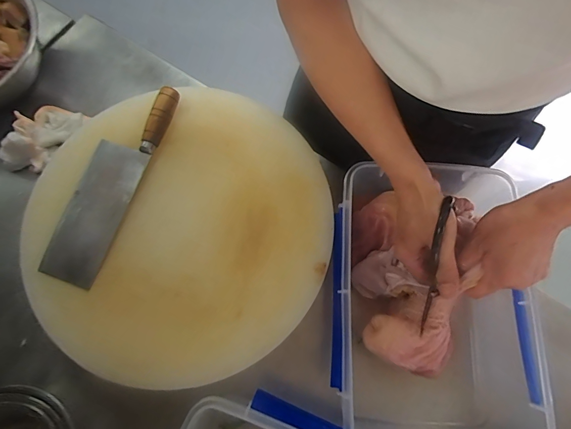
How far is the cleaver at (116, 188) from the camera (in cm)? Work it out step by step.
Endpoints: (163, 86), (68, 283)
True size ≈ 31.1 cm
Size in the image = √((163 - 68)² + (283 - 86)²) = 219 px
Focal length ≈ 340 px
Distance from the camera = focal length · true size / size in the image = 340 · 31.1 / 219 = 48.3 cm
